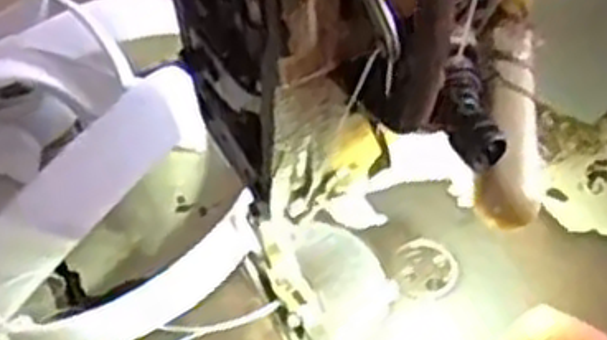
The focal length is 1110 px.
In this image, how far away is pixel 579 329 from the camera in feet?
1.06

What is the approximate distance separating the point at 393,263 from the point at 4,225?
135mm

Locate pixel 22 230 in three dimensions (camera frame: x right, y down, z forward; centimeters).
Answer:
(-9.2, 2.0, 37.9)

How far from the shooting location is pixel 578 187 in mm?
427

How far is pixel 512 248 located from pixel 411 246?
1.49 inches

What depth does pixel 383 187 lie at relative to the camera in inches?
16.88

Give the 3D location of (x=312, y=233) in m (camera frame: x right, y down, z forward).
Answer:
(0.004, 0.024, 0.412)

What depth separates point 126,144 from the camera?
0.40 metres

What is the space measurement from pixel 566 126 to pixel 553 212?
44 mm

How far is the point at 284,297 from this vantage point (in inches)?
15.49

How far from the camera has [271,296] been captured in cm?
40.0

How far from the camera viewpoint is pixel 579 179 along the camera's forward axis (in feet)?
1.41

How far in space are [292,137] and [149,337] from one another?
12.4cm

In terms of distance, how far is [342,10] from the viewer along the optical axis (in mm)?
261

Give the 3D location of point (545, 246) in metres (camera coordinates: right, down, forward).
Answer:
(0.091, 0.029, 0.412)

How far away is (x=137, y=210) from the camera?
0.43 metres
